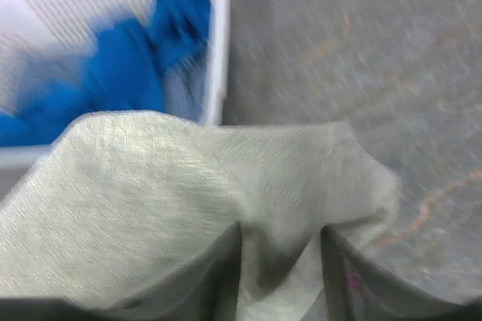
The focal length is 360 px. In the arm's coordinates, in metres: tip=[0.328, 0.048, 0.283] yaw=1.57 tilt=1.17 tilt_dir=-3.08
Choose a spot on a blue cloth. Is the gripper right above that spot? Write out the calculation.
Blue cloth: at (120, 77)
Spot straight below the gripper: (286, 238)
Error right in the picture ≈ -0.234 m
Error up in the picture ≈ 0.234 m
Picture right, in the arm's axes = (cos(yaw), sin(yaw)) = (cos(1.57), sin(1.57)) = (0.001, 1.000)
Picture up, in the arm's axes = (-sin(yaw), cos(yaw)) = (-1.000, 0.001)
Move = error right × picture right + error up × picture up = -0.234 × (0.001, 1.000) + 0.234 × (-1.000, 0.001) = (-0.234, -0.234) m
New position = tip + move = (0.328, 0.048) + (-0.234, -0.234) = (0.094, -0.186) m
Length of the move = √((-0.234)² + (-0.234)²) = 0.331 m
Lined up (within 0.02 m)? 0.331 ≥ 0.02, so no
